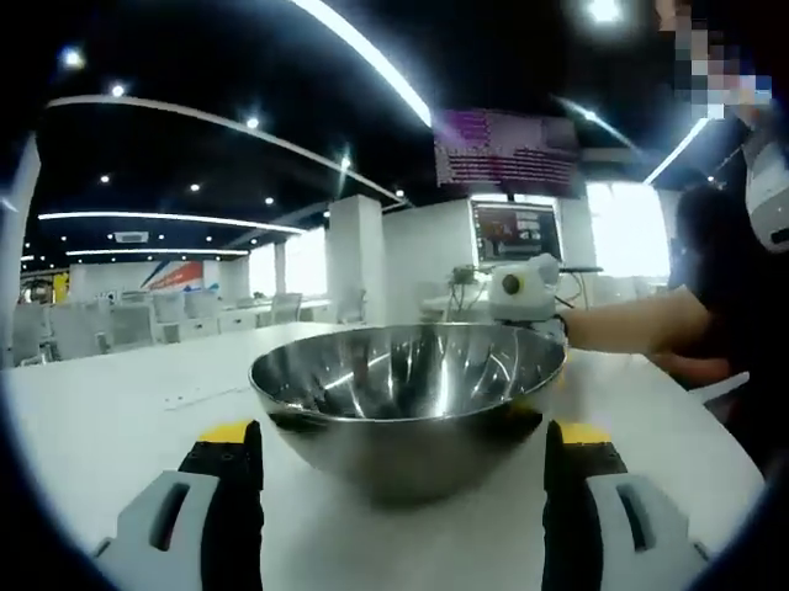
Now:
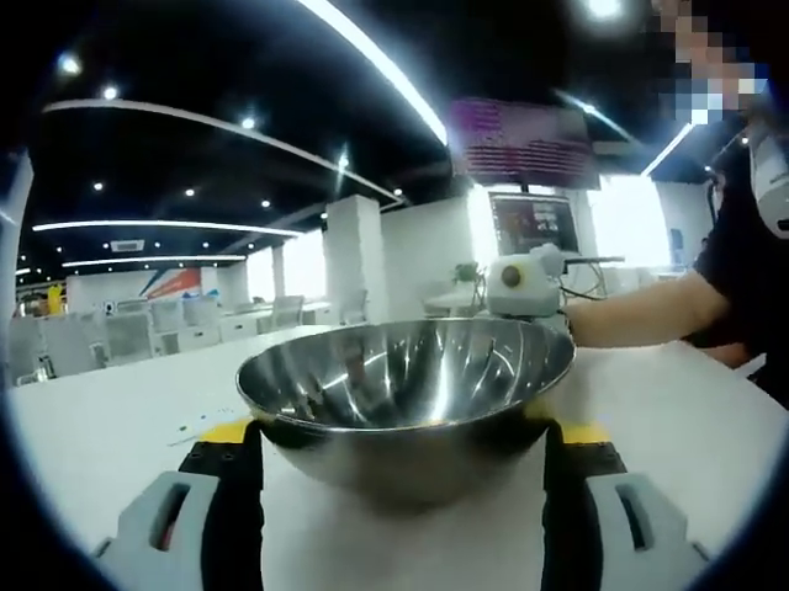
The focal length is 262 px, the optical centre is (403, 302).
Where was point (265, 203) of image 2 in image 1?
[269, 200]
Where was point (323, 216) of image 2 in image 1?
[326, 214]
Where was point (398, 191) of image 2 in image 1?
[400, 192]
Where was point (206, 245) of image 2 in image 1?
[209, 239]
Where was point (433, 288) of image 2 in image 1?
[428, 290]
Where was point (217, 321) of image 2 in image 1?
[217, 315]
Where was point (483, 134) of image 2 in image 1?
[470, 143]
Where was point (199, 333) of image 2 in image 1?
[199, 325]
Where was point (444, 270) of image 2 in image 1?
[441, 273]
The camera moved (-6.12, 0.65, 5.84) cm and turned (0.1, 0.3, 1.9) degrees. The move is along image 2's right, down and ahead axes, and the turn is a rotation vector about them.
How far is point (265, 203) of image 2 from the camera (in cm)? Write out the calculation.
Match in image 1: (269, 200)
Lens distortion: too large to triangulate
Depth by eye ≈ 403.1 cm
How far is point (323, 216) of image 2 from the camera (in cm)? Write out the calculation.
Match in image 1: (326, 214)
Lens distortion: small
Corrected for the turn = (326, 214) rotated by (-0.1, -0.3, -1.9) degrees = (322, 217)
Disparity in x = 322 - 323 = -1 px, too small to triangulate
Depth by eye ≈ 490.5 cm
